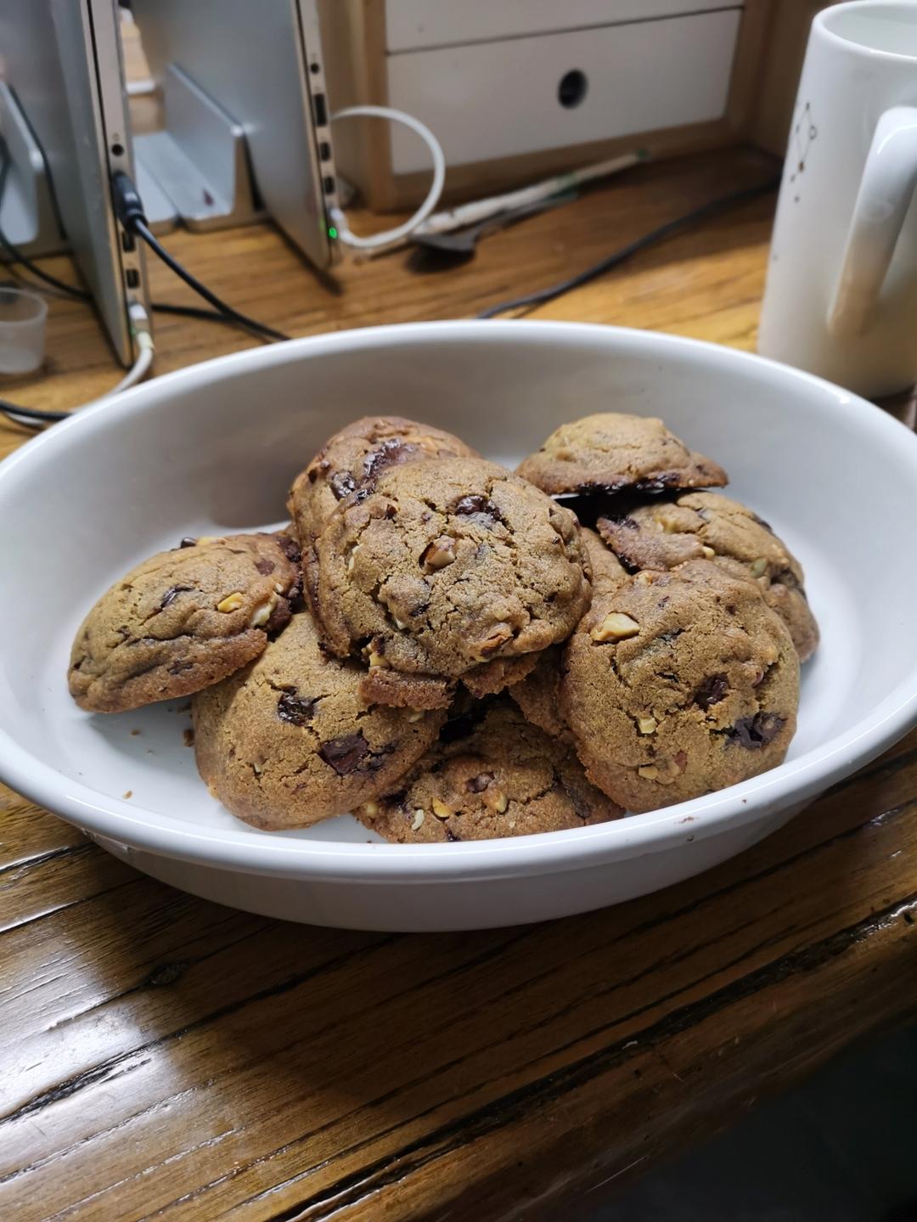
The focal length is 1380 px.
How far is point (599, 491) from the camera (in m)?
0.434
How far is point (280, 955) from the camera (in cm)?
40.4
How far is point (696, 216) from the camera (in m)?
0.677
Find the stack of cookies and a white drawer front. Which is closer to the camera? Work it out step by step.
Stack of cookies: pixel (473, 639), depth ≈ 38.8 cm
White drawer front: pixel (534, 72), depth ≈ 65.7 cm
Compare the depths: 38.8 < 65.7
Answer: stack of cookies
